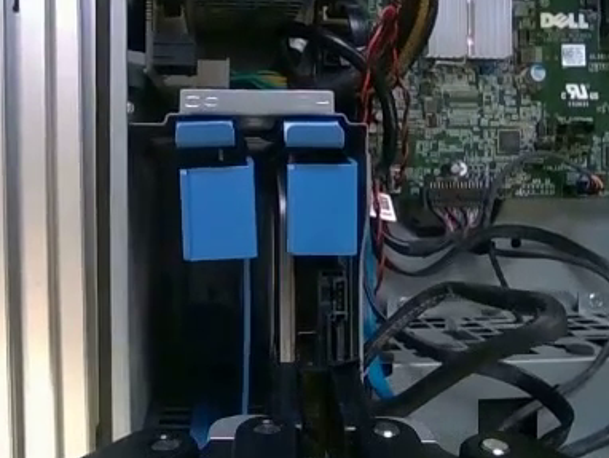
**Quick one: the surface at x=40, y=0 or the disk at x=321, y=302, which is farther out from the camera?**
surface at x=40, y=0

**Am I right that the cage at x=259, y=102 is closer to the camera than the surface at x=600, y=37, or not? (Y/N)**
Y

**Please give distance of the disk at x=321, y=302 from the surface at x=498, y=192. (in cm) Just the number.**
17.8

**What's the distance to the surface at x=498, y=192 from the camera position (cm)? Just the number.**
33.2

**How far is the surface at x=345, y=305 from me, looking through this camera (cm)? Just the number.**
18.9

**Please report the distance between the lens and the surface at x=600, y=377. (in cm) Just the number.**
25.9

